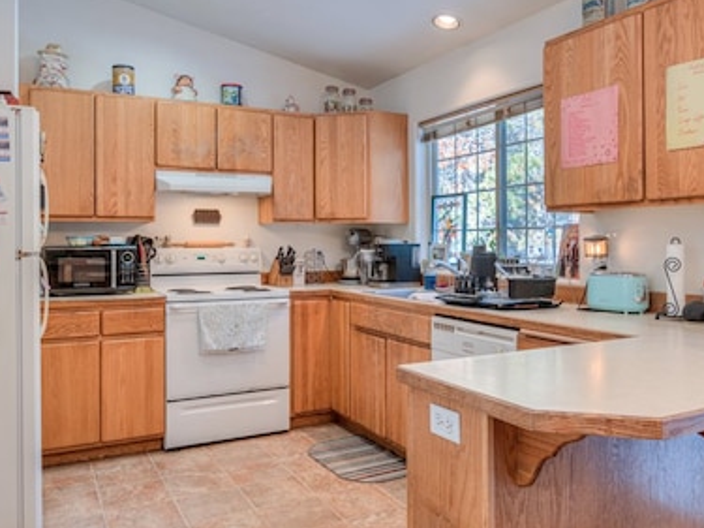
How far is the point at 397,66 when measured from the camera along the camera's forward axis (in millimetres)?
4329

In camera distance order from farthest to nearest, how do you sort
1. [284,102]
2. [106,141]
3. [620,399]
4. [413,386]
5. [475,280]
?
[284,102] → [106,141] → [475,280] → [413,386] → [620,399]

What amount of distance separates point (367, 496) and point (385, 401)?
654 millimetres

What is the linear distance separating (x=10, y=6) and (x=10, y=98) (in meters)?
0.77

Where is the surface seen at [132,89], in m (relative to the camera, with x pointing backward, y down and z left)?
(-3.97, -1.13, 1.41)

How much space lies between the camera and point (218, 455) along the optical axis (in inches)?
143

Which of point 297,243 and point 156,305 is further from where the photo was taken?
point 297,243

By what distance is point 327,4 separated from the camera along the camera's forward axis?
3.58m

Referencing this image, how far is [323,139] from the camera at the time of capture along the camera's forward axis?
4.36m

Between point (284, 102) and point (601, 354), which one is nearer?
point (601, 354)

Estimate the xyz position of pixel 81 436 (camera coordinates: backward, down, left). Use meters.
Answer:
(-3.52, 0.95, 1.49)

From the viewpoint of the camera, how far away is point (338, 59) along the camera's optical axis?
4.40 metres

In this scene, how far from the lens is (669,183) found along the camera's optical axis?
2.18m

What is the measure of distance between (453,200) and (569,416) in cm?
308

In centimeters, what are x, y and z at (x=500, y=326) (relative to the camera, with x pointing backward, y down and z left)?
(-262, 27, -65)

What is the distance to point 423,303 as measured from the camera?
3.15m

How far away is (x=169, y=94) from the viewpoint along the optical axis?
4.27 metres

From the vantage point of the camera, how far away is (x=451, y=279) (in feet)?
12.3

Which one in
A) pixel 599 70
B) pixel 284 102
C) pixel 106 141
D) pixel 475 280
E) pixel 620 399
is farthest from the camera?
pixel 284 102

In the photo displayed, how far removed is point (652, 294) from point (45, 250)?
3.21 m

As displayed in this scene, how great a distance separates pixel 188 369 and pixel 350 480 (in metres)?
1.21

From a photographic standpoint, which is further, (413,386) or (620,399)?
(413,386)

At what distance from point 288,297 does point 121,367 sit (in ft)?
3.46
